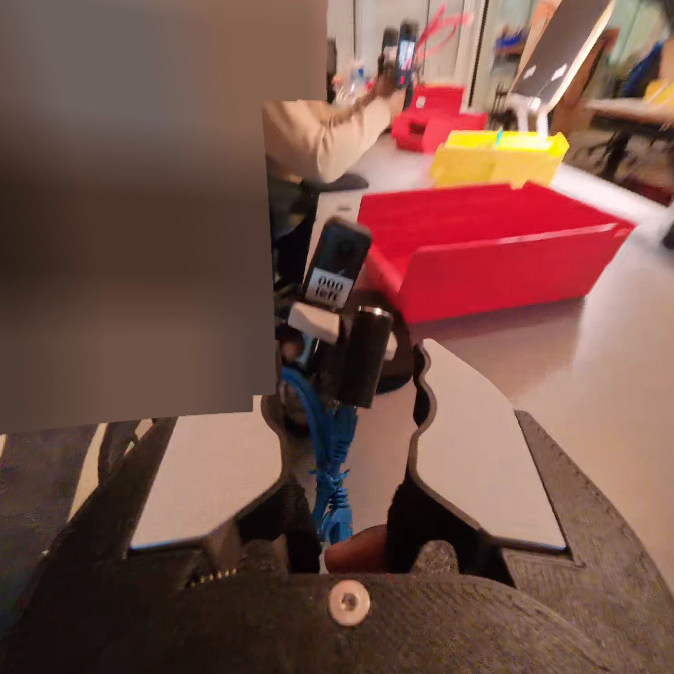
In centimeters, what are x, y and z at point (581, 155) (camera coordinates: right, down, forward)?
(299.0, -218.7, 430.6)

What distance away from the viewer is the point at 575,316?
1.412 feet

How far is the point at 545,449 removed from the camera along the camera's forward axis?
77mm

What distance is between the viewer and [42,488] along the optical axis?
0.568 ft

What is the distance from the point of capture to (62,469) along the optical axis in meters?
0.183

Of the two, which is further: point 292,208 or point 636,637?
point 292,208

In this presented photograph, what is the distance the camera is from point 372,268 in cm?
48.3

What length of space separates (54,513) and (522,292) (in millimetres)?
483

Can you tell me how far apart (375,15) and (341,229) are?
21.374ft

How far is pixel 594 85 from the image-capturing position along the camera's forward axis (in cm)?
426.8

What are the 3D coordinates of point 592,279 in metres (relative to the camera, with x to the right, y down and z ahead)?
(0.334, -0.072, 0.446)

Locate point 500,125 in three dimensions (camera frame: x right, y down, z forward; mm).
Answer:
(1244, -1577, 2705)

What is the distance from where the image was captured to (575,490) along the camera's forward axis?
0.220ft

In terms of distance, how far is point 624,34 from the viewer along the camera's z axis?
4685 millimetres

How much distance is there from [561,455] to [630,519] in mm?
243

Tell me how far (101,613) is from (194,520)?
1.7 centimetres

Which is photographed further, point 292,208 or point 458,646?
point 292,208

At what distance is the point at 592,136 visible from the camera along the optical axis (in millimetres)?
4500

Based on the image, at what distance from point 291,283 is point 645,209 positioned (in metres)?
0.943

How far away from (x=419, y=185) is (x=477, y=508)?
101.5cm
